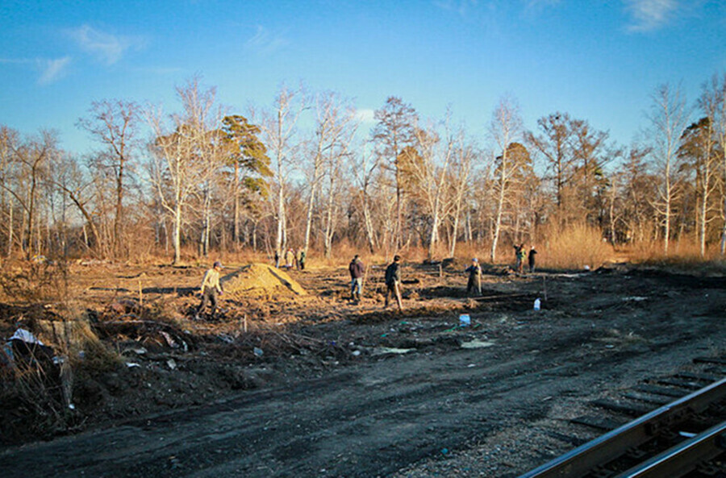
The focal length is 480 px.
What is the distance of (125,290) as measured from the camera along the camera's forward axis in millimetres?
20594

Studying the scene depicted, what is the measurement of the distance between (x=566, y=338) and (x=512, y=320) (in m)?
2.94

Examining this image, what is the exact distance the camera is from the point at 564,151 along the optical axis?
1922 inches

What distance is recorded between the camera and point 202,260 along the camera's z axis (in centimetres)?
3769

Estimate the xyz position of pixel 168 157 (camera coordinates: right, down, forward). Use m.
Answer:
(-13.98, -5.85, 34.66)

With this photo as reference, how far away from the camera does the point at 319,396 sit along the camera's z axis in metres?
7.20

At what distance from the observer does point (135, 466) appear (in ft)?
15.6

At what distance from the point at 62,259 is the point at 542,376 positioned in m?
8.05

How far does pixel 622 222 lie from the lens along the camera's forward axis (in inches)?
2095

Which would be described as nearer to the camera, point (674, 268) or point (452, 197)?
point (674, 268)

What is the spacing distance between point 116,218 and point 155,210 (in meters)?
11.7

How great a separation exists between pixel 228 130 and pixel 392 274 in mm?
36859

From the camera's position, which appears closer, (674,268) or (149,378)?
(149,378)

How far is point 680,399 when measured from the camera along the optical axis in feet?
18.0

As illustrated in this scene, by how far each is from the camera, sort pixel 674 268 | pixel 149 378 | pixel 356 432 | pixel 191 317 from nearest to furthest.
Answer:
pixel 356 432 → pixel 149 378 → pixel 191 317 → pixel 674 268

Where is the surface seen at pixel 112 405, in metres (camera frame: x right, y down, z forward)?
(-3.32, 2.22, 6.41)

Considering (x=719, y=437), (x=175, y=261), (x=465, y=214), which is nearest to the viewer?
(x=719, y=437)

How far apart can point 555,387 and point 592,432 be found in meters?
2.02

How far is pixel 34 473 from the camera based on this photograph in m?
4.66

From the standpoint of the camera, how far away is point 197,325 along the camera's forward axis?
12750mm

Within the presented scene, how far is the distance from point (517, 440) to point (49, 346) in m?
6.31

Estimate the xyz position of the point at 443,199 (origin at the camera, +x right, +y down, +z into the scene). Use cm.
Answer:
(767, -378, 4612)

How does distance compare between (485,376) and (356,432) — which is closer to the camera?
(356,432)
